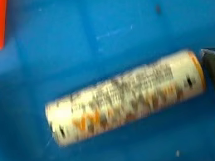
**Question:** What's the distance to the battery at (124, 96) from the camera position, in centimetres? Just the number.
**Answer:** 9.5

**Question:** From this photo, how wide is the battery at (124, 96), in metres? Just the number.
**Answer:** 0.014

